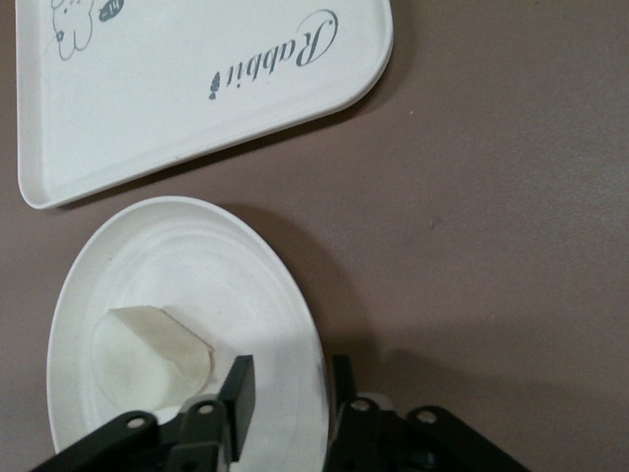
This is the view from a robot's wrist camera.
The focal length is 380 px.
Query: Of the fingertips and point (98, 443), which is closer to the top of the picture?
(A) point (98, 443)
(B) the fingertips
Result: (B) the fingertips
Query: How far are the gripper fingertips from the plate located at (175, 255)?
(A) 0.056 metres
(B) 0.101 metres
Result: (B) 0.101 metres
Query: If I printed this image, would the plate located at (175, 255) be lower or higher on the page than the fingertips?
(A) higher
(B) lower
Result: (A) higher
